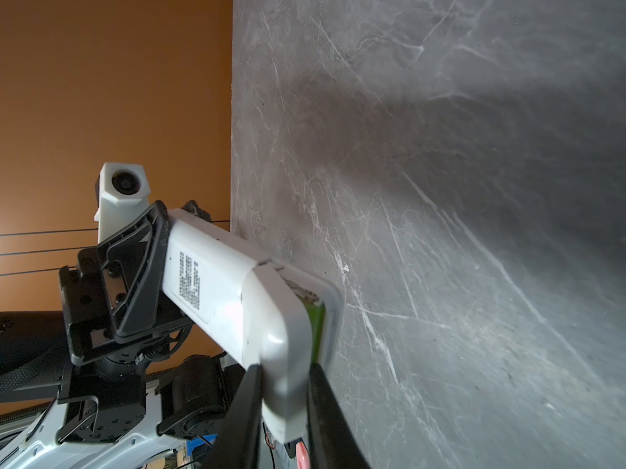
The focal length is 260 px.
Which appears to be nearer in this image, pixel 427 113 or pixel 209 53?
pixel 427 113

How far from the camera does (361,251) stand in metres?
0.216

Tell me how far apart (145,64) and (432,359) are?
60.1 cm

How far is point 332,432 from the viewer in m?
0.066

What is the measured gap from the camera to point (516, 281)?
0.431ft

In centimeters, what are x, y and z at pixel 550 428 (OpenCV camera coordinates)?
(10.0, 7.7, 12.7)

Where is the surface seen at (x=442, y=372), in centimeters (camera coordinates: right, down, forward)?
(7.4, 7.5, 16.6)

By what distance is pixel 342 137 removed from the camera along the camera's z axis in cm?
22.5

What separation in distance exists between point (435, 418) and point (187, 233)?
180mm

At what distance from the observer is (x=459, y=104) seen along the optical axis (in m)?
0.145

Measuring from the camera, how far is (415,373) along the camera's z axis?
18.2 centimetres

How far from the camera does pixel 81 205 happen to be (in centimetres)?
46.3

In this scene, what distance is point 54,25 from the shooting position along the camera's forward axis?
0.378 m

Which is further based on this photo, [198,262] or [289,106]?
[289,106]

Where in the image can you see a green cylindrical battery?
(315, 324)

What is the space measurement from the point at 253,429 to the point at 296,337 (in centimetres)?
2.5

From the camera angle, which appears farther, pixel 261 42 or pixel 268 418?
pixel 261 42

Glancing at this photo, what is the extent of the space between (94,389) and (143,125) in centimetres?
43.9
